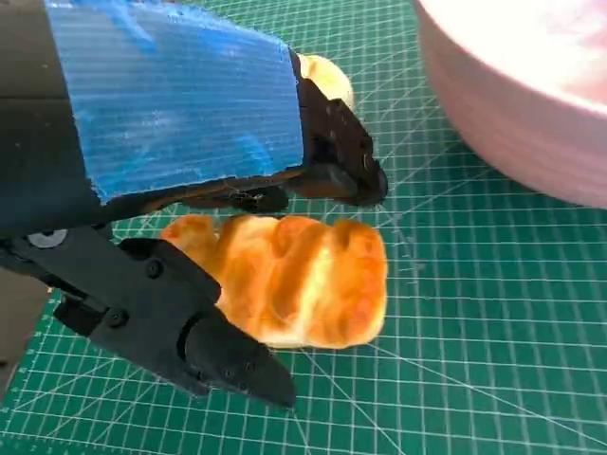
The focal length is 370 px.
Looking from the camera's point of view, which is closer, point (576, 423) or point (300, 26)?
point (576, 423)

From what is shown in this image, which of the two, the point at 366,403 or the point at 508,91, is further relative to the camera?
the point at 366,403

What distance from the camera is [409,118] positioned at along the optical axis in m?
0.24

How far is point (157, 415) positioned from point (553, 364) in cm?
18.1

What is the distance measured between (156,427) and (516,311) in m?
0.18

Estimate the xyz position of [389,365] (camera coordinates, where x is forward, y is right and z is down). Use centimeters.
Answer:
(16.9, 4.0, 6.2)

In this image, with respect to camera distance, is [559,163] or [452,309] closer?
[559,163]

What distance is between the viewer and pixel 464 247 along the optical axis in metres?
0.19

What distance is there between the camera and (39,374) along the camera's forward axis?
0.660 feet

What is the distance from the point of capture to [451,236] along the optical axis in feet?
0.63

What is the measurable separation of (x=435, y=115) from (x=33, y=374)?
27.8cm

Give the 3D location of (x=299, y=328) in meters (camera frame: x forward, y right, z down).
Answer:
(0.148, -0.001, 0.039)

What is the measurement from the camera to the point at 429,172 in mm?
213

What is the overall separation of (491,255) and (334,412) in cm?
10.7

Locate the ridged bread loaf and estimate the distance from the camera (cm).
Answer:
[289, 279], 15.2 cm

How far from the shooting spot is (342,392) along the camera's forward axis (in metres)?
0.17

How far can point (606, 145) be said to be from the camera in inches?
4.05

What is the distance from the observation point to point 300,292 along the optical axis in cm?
14.9
